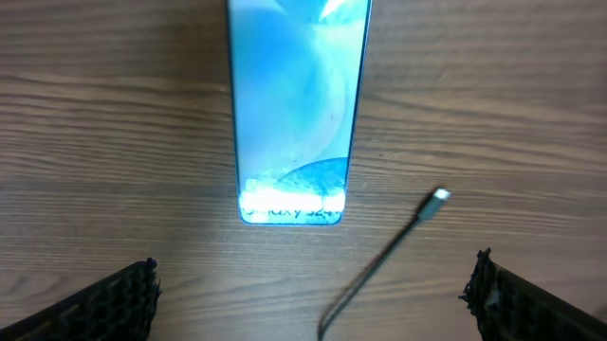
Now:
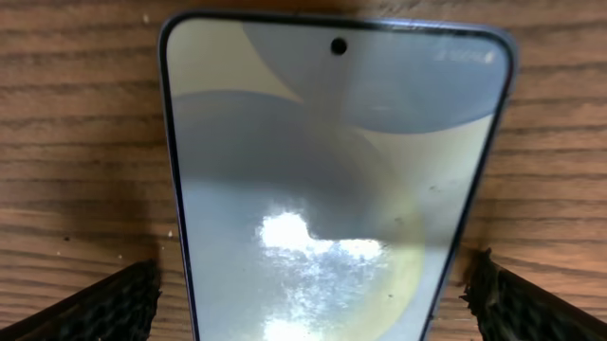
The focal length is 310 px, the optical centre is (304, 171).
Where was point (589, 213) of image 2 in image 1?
[425, 73]
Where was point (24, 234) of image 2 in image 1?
[148, 93]
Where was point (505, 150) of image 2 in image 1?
[380, 38]
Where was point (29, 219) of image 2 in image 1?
[152, 83]
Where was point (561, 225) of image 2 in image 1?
[414, 80]
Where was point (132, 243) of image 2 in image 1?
[203, 96]
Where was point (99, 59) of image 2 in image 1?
out of view
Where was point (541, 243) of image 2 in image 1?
[406, 91]
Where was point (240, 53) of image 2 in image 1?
out of view
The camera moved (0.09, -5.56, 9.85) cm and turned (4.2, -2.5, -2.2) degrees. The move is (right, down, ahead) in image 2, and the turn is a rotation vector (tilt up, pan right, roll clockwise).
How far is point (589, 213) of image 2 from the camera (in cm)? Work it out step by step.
In image 1: (425, 73)
Lens distortion: small
Without the rotation = (425, 73) rotated by (-4.2, 2.5, 2.2) degrees = (442, 101)
Parallax in x = 442 - 589 = -147 px
Pixels from centre = 442 - 304 = 138 px
Depth = (focal length * move right - pixels from centre * move ahead) / parallax = (310 * 0.09 - 138 * 9.85) / (-147) = (27.9 - 1359.3) / (-147) = -1331.4 / (-147) = 9.1 cm
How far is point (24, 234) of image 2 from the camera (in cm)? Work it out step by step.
In image 1: (148, 93)
Lens distortion: small
Without the rotation = (148, 93) rotated by (-4.2, 2.5, 2.2) degrees = (169, 113)
Parallax in x = 169 - 24 = 145 px
Pixels from centre = 169 - 304 = -135 px
Depth = (focal length * move right - pixels from centre * move ahead) / parallax = (310 * 0.09 - (-135) * 9.85) / 145 = (27.9 - (-1329.75)) / 145 = 1357.65 / 145 = 9.4 cm
